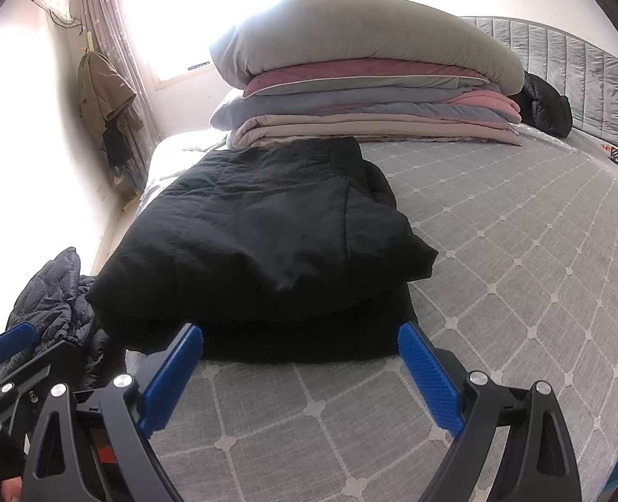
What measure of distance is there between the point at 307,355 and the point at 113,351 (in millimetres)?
305

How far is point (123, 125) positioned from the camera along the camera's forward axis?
1.48 m

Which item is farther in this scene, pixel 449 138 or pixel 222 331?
pixel 449 138

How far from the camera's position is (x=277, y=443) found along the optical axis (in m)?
0.15

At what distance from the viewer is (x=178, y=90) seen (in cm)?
174.6

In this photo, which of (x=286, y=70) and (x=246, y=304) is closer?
(x=246, y=304)

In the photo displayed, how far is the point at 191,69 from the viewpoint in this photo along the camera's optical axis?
5.568ft

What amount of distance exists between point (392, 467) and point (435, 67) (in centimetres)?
80.5

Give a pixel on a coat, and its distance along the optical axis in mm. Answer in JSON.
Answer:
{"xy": [105, 96], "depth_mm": 1176}

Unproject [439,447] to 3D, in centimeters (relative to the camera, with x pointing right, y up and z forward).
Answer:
(9.6, -14.0, 12.9)

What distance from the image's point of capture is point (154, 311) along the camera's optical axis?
176mm

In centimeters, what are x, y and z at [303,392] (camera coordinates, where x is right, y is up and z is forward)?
(-0.3, -11.1, 18.4)

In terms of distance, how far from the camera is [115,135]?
1.46m

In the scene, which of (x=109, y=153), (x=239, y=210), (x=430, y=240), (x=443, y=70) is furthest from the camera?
(x=109, y=153)

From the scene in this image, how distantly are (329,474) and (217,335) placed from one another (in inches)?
5.64

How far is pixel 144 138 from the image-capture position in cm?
168.0

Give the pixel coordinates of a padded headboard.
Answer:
(574, 87)

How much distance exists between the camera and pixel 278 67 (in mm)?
542

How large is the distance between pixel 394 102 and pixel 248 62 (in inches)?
15.25
